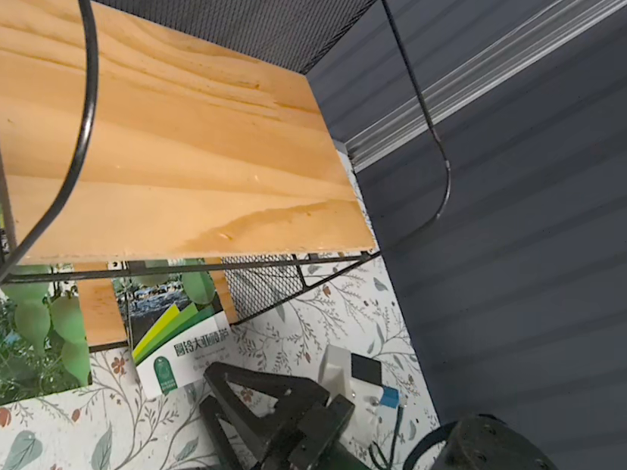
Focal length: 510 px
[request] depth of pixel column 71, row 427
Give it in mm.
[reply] About 330 mm
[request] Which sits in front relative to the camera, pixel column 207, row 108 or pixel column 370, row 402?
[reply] Pixel column 207, row 108
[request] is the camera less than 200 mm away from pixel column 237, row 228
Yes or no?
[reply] No
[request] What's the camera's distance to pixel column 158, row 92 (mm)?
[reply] About 279 mm
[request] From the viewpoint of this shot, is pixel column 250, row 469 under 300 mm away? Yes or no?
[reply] No
